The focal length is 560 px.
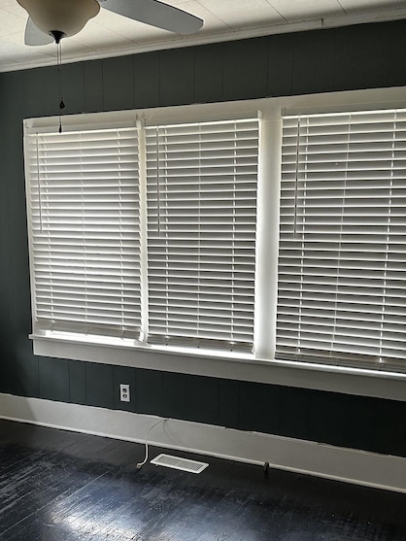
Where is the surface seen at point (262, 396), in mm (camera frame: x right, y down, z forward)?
(381, 805, 3525)

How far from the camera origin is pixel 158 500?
10.1ft

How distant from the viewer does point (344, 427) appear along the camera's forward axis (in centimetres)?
331

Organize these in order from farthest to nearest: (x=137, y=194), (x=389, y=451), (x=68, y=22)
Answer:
1. (x=137, y=194)
2. (x=389, y=451)
3. (x=68, y=22)

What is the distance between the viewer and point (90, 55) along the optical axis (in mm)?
3905

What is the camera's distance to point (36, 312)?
4.27 meters

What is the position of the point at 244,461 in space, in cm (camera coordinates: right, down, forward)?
(27, 125, 358)

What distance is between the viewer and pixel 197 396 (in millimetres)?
3725

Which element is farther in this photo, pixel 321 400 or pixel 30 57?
pixel 30 57

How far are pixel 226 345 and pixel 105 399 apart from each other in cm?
109

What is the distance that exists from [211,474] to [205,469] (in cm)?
7

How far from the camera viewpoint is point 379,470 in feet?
10.5

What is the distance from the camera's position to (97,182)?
3939mm

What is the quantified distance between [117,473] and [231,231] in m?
1.67

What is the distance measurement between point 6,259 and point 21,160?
758 mm

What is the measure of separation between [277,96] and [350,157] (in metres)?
0.59

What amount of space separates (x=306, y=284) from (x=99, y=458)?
1.78 metres

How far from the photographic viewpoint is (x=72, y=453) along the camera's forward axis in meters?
3.76

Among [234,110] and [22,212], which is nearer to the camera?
[234,110]

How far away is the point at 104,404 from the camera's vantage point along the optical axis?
407 centimetres

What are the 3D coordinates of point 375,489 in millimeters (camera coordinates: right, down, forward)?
(1013, 1284, 3191)

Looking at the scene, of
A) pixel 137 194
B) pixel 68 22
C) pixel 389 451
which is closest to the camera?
pixel 68 22

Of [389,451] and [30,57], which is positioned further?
[30,57]
